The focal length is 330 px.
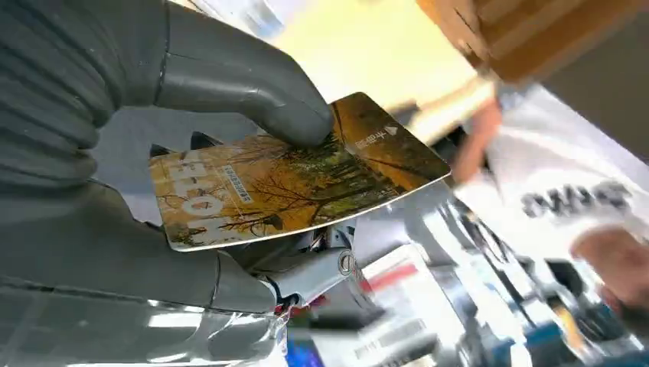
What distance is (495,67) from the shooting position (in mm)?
235

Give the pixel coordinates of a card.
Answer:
(295, 172)

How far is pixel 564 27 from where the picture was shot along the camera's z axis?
21.9 centimetres

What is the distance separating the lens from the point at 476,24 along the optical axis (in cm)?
19.9

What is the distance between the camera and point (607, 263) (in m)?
0.721

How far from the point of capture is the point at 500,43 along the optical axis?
8.25 inches

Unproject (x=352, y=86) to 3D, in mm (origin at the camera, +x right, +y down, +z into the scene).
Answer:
(32, -116, 386)

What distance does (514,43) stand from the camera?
0.210 meters

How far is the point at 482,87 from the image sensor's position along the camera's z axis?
0.550 m

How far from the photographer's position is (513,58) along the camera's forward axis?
0.232 meters

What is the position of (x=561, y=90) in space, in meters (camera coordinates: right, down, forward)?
(0.261, -0.105, 0.362)
